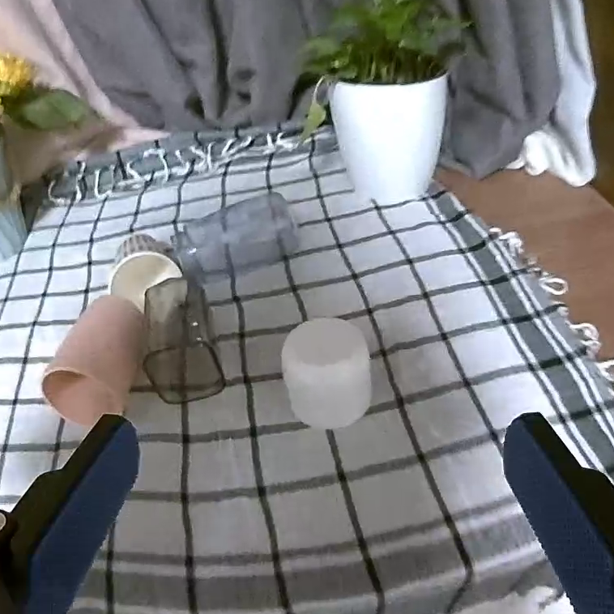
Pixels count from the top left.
### I'd like to know the width of the frosted white cup near column 323, row 355. Give it in meters. Tell me briefly.
Looks like 0.061 m.

### Depth-wise, the small white cup near column 143, row 263 or the black-and-white checked cloth: which comes first? Tell me briefly.
The black-and-white checked cloth.

### What distance is the pink cup near column 94, row 344 from the camera at? Give it in meters. Answer in a sentence.
It's about 0.374 m away.

